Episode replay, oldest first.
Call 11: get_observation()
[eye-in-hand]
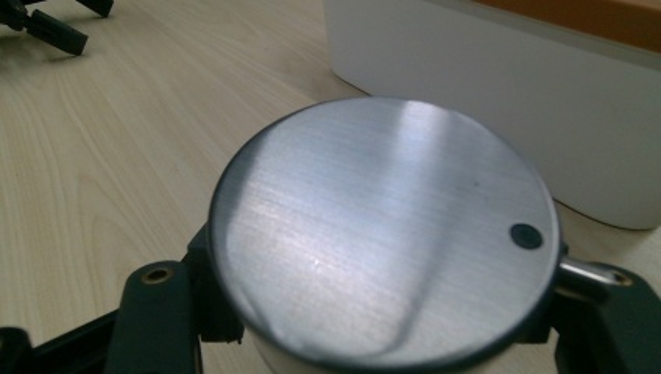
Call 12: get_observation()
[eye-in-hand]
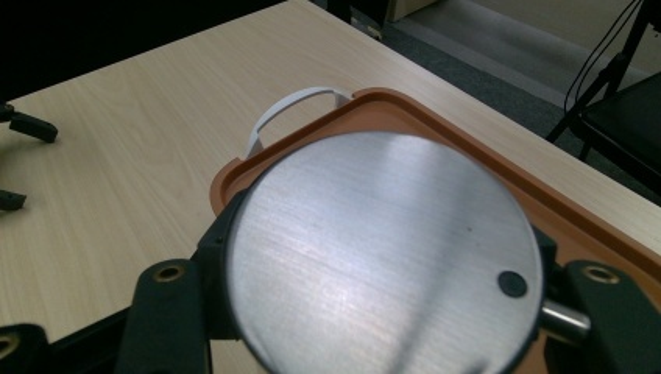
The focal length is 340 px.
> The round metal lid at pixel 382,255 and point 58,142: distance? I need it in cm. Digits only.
46.9
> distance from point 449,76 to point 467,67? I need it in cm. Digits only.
11.8
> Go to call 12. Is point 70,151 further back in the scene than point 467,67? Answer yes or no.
no
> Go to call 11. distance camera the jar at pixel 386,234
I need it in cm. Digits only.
6.8
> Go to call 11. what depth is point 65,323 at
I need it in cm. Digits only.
14.6
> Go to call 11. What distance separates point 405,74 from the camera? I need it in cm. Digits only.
21.2
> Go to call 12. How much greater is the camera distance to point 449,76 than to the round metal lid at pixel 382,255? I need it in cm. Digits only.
145.9
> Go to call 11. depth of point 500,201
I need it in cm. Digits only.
7.2
